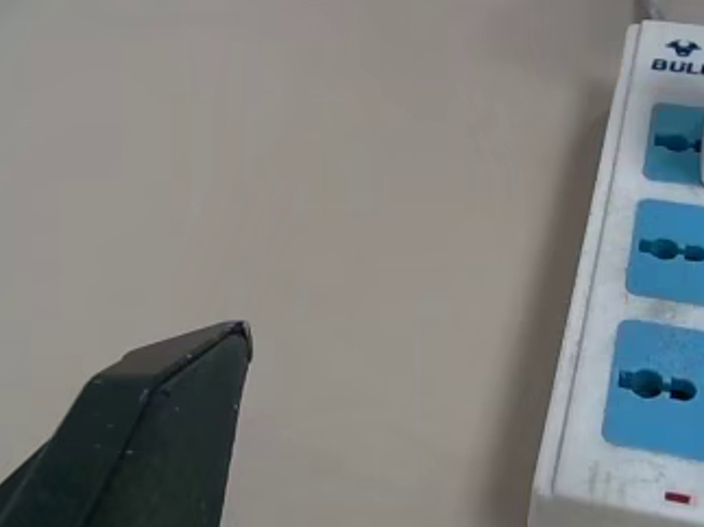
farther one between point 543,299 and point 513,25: point 513,25
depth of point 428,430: 21.2 cm
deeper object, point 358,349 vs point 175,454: point 358,349
